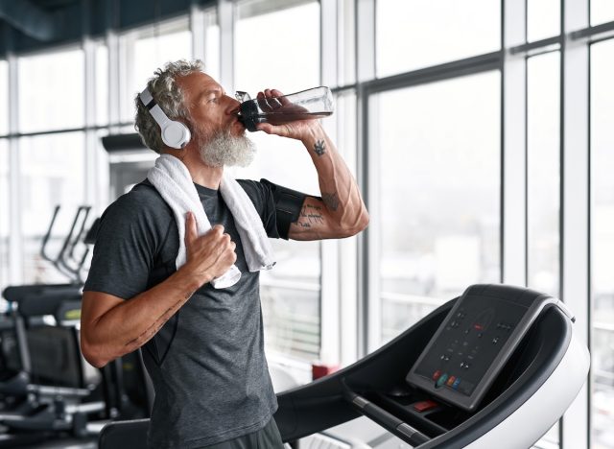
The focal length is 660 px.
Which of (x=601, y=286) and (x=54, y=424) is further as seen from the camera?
(x=54, y=424)

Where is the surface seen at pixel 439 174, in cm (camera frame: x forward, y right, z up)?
(854, 171, 65)

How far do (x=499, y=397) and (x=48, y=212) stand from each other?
599 centimetres

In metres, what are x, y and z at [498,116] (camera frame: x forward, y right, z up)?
(3.01, 0.87, 0.49)

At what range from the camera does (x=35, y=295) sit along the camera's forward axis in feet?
13.9

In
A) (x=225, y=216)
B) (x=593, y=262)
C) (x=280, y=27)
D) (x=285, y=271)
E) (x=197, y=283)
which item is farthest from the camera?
(x=285, y=271)

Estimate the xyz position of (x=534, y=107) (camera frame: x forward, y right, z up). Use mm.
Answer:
(2885, 992, 508)

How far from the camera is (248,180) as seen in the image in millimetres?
1626

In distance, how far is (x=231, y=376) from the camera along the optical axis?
1323 millimetres

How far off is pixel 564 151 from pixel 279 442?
5.63ft

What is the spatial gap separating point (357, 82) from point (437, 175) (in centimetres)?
507

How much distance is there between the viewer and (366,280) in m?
3.83

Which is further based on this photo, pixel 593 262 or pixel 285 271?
pixel 285 271

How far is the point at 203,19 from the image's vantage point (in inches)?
195

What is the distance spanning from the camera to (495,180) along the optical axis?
3.33 m

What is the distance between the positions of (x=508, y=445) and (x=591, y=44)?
1.87 metres

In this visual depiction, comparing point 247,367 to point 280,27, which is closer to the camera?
point 247,367

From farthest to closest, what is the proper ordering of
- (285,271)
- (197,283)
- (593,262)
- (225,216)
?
1. (285,271)
2. (593,262)
3. (225,216)
4. (197,283)

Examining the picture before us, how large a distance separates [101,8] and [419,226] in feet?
15.8

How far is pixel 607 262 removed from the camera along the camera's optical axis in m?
2.84

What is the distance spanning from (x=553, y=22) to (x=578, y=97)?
15.5 inches

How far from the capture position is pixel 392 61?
3.71 meters

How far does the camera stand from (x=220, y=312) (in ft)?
4.34
